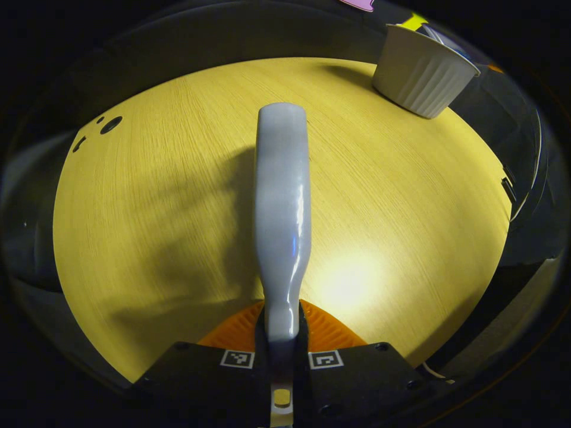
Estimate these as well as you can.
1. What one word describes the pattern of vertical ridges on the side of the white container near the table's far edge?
Ribbed
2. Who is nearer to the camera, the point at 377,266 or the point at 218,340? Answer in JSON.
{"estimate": "point at 218,340"}
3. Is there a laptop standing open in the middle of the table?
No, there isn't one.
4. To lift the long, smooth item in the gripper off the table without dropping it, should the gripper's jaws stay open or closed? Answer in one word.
Closed
